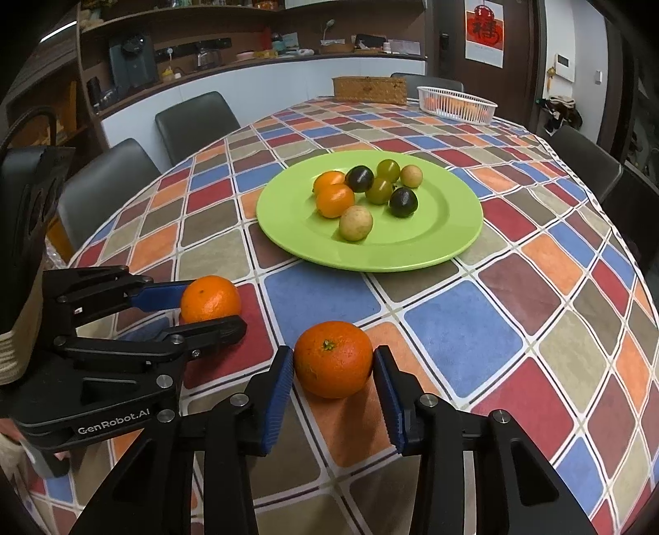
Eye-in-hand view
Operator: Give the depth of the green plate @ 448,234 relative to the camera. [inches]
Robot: 7.3
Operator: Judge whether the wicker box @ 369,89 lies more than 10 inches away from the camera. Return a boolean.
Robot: true
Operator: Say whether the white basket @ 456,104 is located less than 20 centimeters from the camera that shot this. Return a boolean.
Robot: false
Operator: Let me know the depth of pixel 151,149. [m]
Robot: 0.691
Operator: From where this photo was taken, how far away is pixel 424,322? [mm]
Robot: 154
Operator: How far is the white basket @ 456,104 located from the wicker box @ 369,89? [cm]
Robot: 30.2
